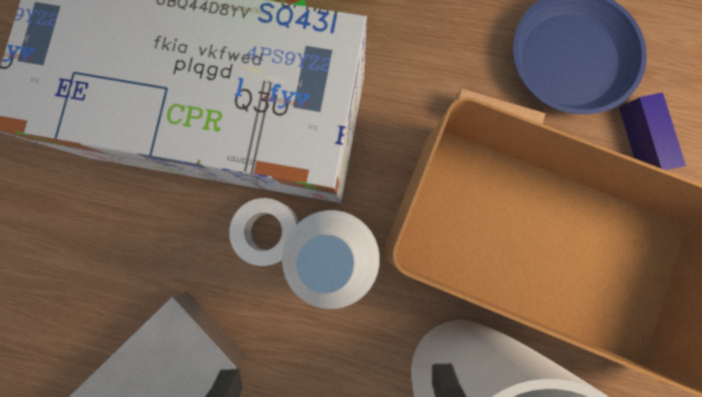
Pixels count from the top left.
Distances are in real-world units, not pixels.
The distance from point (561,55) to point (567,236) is 16.4 cm.
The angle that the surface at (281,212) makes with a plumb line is 89°.
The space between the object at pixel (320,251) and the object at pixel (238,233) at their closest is 0.5 cm.
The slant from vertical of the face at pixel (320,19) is 90°.
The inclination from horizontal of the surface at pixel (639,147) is 90°.
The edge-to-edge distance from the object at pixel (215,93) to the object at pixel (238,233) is 0.9 cm.
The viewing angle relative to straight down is 6°.
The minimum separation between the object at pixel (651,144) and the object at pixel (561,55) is 0.5 cm.
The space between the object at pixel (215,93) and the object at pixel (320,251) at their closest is 1.3 cm.
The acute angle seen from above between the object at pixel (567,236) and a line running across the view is 22°.
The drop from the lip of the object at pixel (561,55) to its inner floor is 1.4 cm.
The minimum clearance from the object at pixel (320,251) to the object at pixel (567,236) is 1.0 cm.
